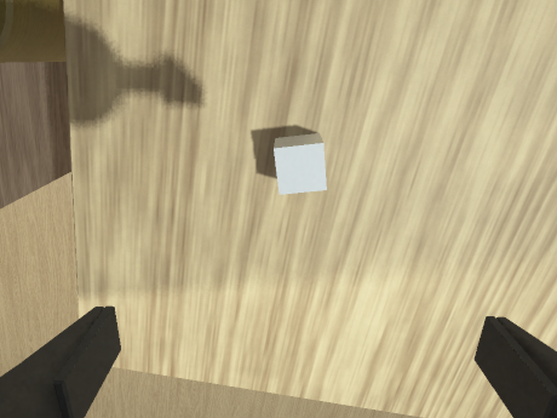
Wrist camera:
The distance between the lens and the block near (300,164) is 258 millimeters.
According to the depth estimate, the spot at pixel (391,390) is 388 millimeters from the camera.
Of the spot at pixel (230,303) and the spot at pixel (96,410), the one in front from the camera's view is the spot at pixel (230,303).
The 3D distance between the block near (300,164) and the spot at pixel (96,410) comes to 1908 millimeters.
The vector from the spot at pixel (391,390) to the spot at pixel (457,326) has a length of 100 millimeters.
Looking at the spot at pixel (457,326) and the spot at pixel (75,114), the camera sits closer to the spot at pixel (75,114).
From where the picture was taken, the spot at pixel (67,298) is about 1425 millimeters away.
